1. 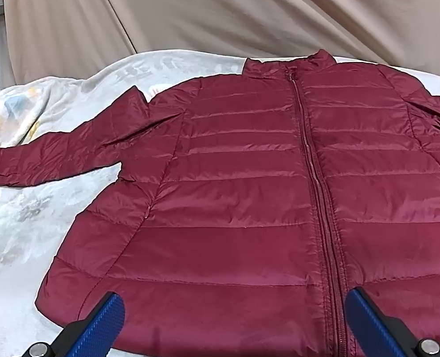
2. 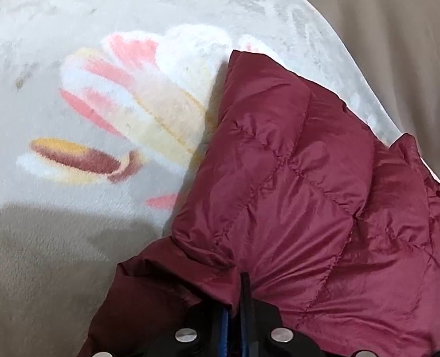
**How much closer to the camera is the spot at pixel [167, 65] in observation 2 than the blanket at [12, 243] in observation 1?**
99 millimetres

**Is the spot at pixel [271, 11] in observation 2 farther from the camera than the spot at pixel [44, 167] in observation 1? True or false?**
False

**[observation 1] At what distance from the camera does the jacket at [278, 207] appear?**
245 millimetres

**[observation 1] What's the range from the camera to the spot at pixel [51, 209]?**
338 millimetres

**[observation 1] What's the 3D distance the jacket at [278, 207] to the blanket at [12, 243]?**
342 millimetres

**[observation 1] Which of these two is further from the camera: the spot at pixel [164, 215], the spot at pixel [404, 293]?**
The spot at pixel [164, 215]

